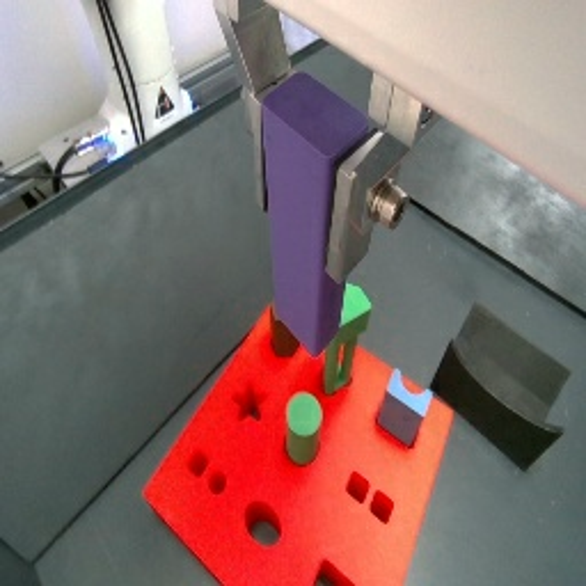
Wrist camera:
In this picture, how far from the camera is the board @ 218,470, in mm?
353 mm.
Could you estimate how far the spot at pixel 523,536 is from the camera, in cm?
36.7 cm from the camera.
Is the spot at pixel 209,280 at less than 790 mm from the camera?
Yes.
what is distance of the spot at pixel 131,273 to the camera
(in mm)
The camera is 407 mm from the spot at pixel 131,273.
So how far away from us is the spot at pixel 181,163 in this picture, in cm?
Approximately 44.0 cm.
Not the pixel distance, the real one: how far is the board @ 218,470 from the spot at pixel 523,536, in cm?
31.7 cm or so.
